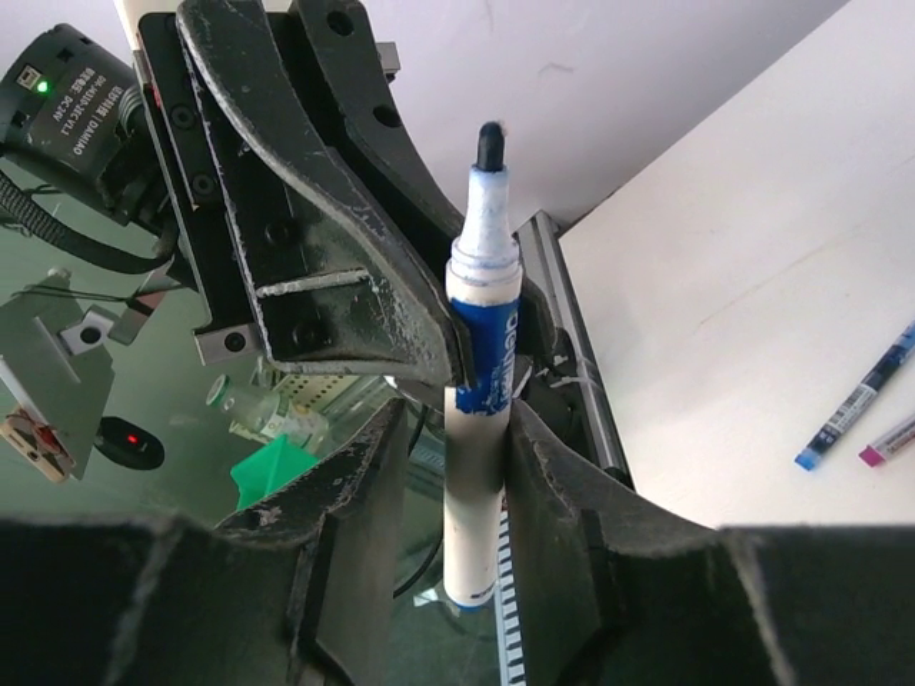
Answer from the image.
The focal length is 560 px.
Q: To centre the small blue pen cap at (808, 458) in view, should the wrist camera pan left or right?
A: Right.
Q: Which half of a non-mirrored copy of this photo contains the magenta-ended pen at (881, 449), right or left?
A: Right.
